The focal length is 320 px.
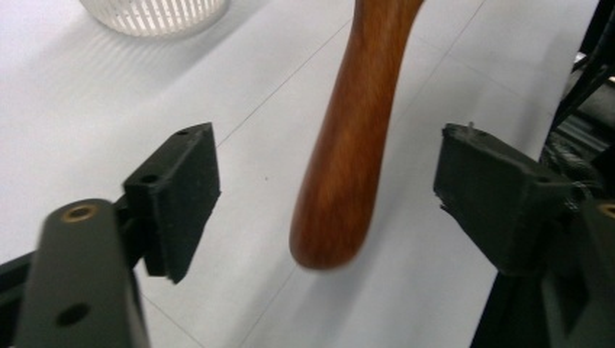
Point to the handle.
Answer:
(348, 145)

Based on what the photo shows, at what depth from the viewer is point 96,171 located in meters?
0.200

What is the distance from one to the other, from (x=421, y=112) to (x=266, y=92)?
0.126 meters

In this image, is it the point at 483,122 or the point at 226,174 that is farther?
the point at 483,122

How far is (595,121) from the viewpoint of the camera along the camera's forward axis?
1.210m

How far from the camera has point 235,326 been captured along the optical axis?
170 mm

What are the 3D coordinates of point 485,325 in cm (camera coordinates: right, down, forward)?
(10.8, 9.2, 18.7)

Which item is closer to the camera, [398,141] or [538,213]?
[538,213]

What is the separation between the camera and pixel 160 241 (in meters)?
0.078

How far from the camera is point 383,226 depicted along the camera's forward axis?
0.207 m

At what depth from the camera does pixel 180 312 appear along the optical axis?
0.170m

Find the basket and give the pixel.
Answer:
[155, 10]

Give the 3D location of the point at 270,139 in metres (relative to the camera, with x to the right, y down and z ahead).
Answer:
(-0.025, -0.024, 0.225)

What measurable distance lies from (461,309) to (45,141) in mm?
287

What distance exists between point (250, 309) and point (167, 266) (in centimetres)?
10.8

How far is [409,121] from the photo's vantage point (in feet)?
0.817

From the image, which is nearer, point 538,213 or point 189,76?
point 538,213

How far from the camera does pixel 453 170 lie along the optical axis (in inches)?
3.96

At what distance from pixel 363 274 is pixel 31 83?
266 millimetres
